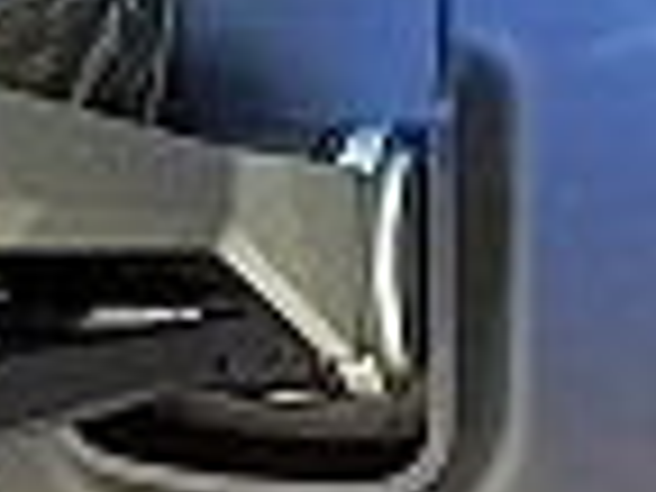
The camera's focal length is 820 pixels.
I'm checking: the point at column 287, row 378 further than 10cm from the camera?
Yes
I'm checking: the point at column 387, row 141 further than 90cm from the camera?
No
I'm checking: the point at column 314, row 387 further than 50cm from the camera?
No
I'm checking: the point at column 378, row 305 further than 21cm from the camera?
Yes
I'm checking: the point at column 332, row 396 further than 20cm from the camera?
Yes
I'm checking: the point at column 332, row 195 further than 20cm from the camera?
Yes
